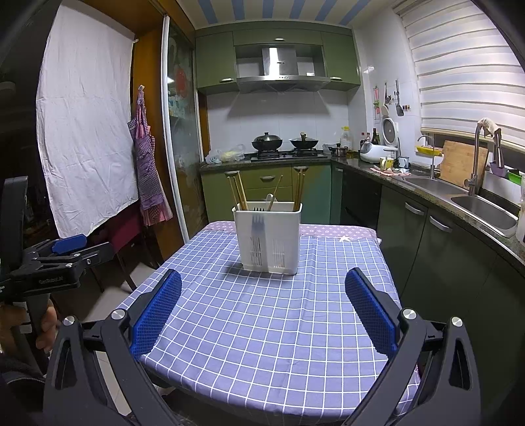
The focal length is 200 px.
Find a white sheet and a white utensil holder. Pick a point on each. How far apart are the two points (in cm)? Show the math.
White sheet: at (101, 181), depth ≈ 89.7 cm
White utensil holder: at (268, 237), depth ≈ 42.9 cm
Gap in the image plane ≈ 97.9 cm
Depth gap = 89.7 − 42.9 = 46.8 cm
Total distance = √(gap in the image plane² + depth gap²) = √(97.9² + 46.8²) = 108.5 cm
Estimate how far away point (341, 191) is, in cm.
167.1
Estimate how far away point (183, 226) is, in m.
1.444
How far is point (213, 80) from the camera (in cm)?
167.0
